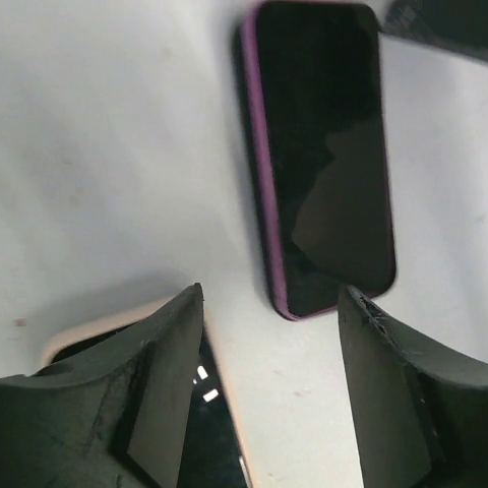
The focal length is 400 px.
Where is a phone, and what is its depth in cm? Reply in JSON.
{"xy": [309, 53], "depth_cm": 17.6}
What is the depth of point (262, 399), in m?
0.22
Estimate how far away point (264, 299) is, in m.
0.21
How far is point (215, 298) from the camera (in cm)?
19.9
